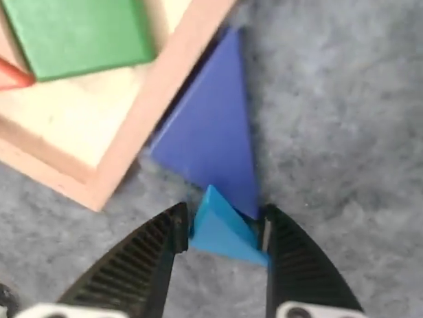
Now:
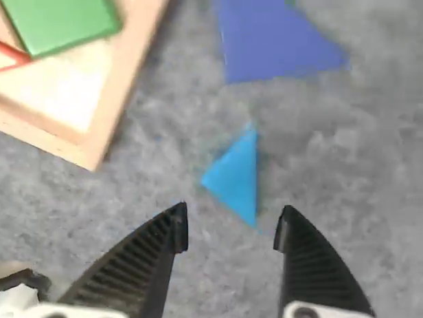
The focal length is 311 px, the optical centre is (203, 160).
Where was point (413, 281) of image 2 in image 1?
out of view
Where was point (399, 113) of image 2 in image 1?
out of view
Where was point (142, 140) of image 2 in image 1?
[148, 181]
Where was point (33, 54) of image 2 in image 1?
[39, 77]
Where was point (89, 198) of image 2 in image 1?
[78, 228]
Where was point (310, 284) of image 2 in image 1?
on the gripper
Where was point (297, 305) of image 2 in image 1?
on the gripper
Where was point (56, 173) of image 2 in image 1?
[45, 198]
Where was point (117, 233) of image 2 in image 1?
hidden
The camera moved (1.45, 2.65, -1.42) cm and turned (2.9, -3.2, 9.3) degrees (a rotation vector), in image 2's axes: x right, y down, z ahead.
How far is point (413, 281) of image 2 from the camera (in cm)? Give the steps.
In image 1: out of view, so can't triangulate
Depth by eye ~ 17.6 cm
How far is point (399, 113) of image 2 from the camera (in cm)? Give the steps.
In image 1: out of view, so can't triangulate
Depth by eye ~ 13.4 cm
